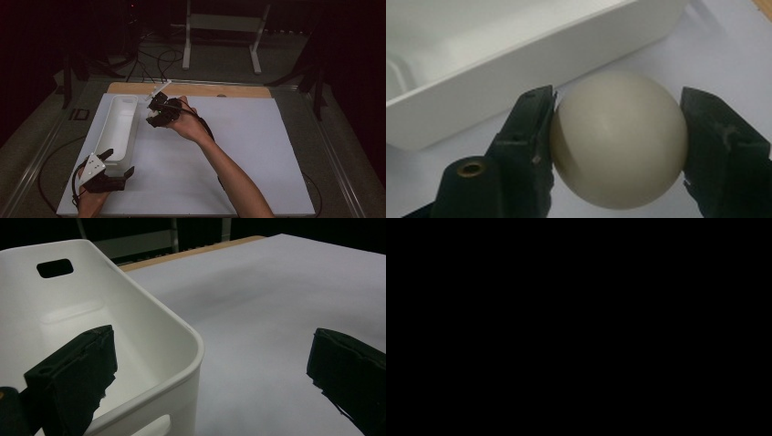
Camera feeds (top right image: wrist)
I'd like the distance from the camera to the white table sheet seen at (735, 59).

314 millimeters

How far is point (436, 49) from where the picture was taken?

297 millimeters

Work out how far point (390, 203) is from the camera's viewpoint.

252 millimeters

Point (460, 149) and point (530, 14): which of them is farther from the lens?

point (530, 14)

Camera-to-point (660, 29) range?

286 millimeters

